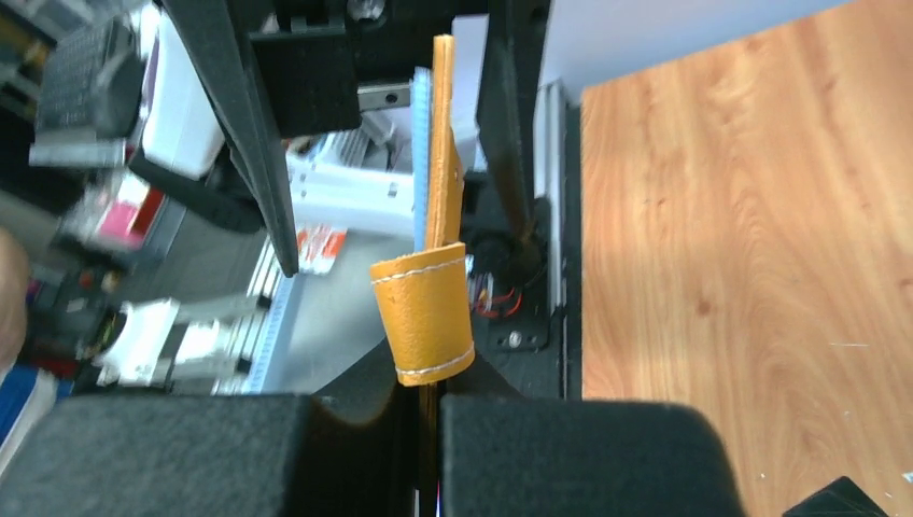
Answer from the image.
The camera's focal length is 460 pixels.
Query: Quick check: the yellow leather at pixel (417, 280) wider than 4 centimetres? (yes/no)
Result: no
